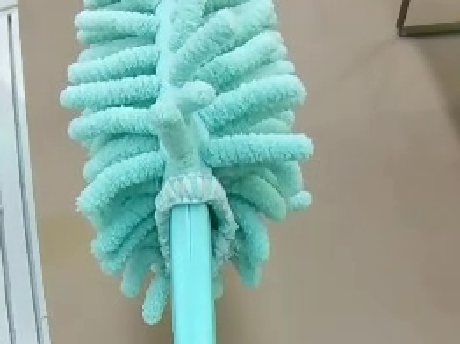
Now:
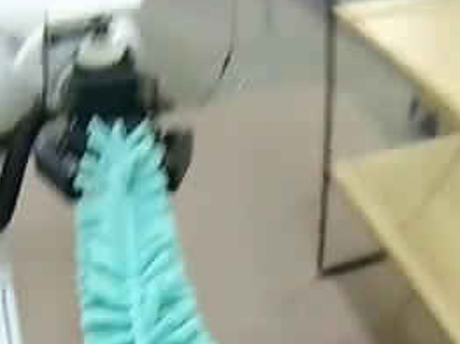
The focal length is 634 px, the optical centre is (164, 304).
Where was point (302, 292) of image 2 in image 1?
[377, 50]
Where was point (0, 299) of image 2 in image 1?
[5, 18]
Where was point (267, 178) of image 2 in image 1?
out of view
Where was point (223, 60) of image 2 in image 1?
out of view
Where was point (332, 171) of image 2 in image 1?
out of view
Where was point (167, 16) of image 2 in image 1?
out of view
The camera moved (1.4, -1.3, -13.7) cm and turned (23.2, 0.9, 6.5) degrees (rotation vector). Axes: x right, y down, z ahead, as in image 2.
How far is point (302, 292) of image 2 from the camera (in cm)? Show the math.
In image 1: (377, 50)
Lens distortion: too large to triangulate
Depth ≈ 75.8 cm
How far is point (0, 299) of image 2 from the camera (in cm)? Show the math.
In image 1: (5, 18)
Lens distortion: too large to triangulate
Depth ≈ 102.2 cm
